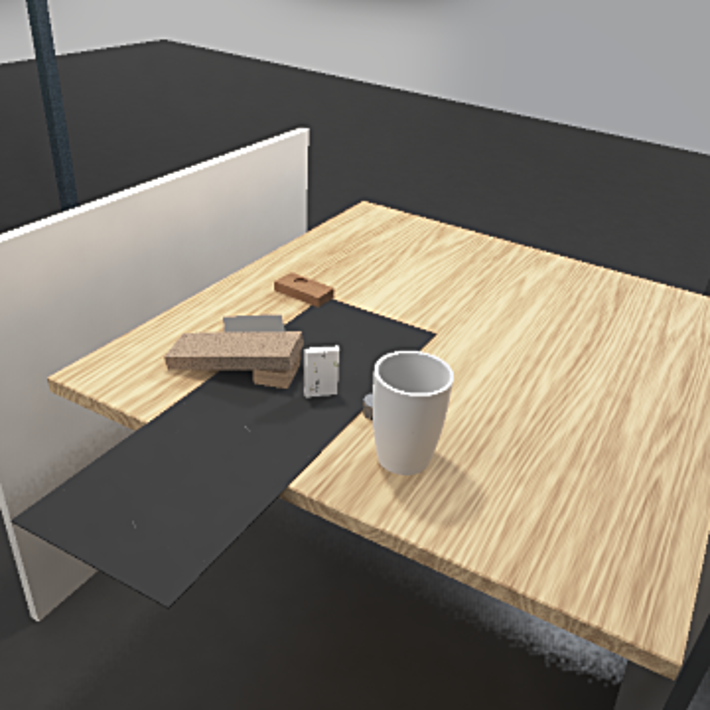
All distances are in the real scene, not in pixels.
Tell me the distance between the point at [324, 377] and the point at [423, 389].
Roughly 164 millimetres.
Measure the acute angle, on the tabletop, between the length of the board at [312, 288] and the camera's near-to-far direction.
Roughly 58 degrees.
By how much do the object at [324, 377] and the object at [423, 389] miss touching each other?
Roughly 112 millimetres.
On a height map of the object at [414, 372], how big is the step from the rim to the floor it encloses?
Roughly 133 millimetres.
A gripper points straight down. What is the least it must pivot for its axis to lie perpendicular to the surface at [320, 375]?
Roughly 90 degrees.
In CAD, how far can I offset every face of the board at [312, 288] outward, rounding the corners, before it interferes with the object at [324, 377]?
Roughly 250 millimetres.
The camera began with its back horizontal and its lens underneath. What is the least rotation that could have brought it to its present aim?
Roughly 57 degrees.
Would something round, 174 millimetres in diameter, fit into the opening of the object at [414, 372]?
No.
